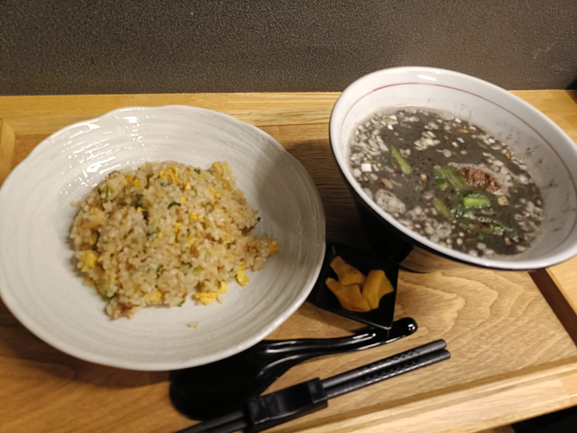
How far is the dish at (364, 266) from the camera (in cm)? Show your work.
Endpoints: (311, 289), (393, 318)
Real size ~ 7.1 cm
Size in pixels = sqrt((393 - 311)**2 + (318 - 289)**2) = 87 px
Focal length ~ 420 px
Distance from the camera = focal length * real size / size in pixels = 420 * 7.1 / 87 = 34.3 cm
